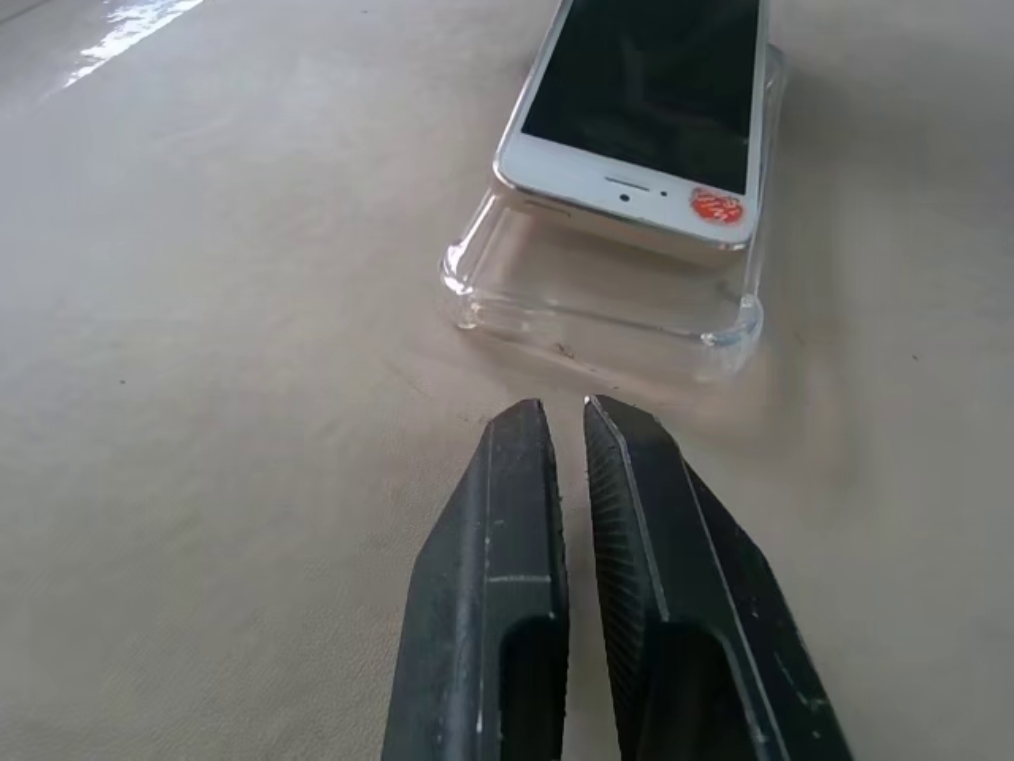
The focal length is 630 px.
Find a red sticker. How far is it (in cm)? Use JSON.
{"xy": [723, 210], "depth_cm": 12.2}
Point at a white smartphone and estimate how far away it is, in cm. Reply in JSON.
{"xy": [636, 126], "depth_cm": 13.4}
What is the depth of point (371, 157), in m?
0.147
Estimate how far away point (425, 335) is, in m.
0.118
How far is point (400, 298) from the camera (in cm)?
12.2
